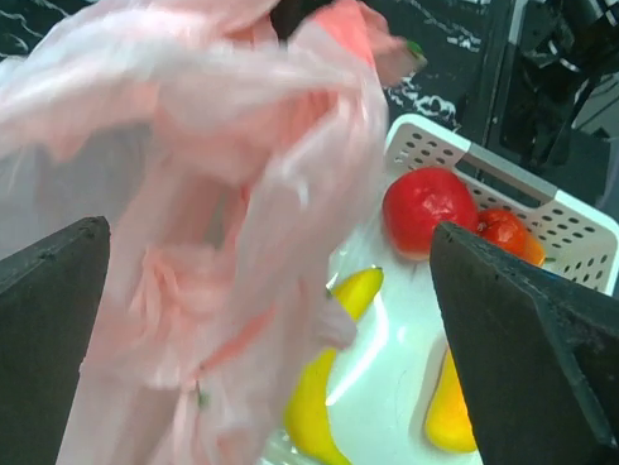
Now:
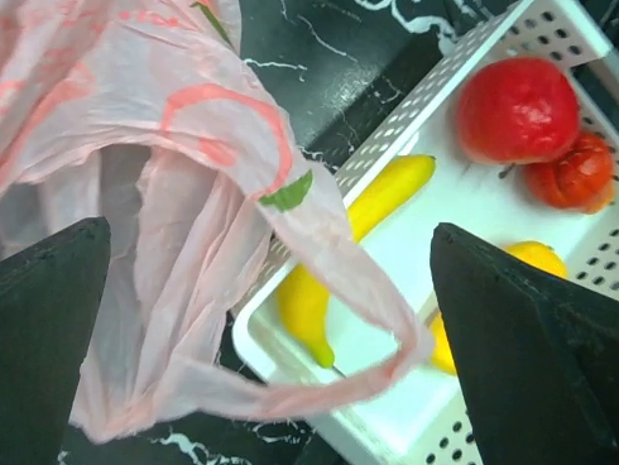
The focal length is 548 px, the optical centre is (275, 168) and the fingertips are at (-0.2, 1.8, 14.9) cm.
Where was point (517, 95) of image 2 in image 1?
[416, 197]
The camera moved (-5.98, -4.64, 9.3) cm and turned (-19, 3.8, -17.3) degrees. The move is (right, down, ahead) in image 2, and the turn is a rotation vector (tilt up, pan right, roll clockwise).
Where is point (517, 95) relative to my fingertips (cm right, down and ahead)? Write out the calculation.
In image 1: (416, 197)
Lens distortion: small
Without the rotation = (416, 197) rotated by (19, -3.8, 17.3) degrees = (394, 52)
Disparity in x = 394 - 517 = -123 px
Pixels from centre = 394 - 275 = 119 px
Depth = (focal length * move right - pixels from centre * move ahead) / disparity = (548 * (-5.98) - 119 * 9.3) / (-123) = (-3277.04 - 1106.7) / (-123) = -4383.74 / (-123) = 35.6 cm
Right of the camera = (x - centre x) * depth / focal length = (517 - 275) * 35.6 / 548 = 15.7 cm
Down from the camera = (y - centre y) * depth / focal length = (95 - 168) * 35.6 / 548 = -4.7 cm
From the fingertips = (right, down, depth) - fingertips = (15.7, -4.7, 35.6) - (-0.2, 1.8, 14.9) = (15.9, -6.5, 20.7) cm
Is that point where the fingertips would close? no
